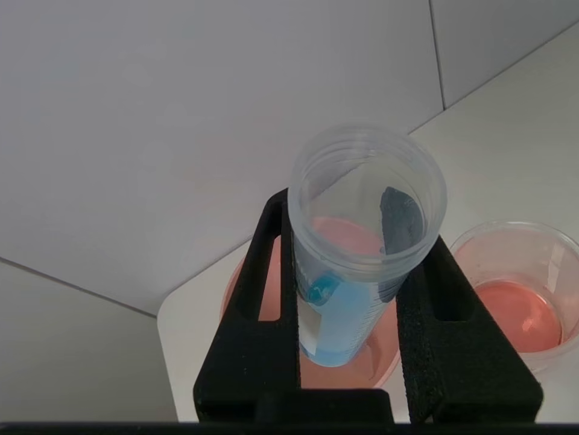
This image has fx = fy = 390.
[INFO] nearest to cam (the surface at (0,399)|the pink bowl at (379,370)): The pink bowl at (379,370).
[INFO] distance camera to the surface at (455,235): 348 millimeters.
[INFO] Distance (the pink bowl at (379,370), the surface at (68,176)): 269 millimeters.
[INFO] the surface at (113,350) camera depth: 479 millimeters.
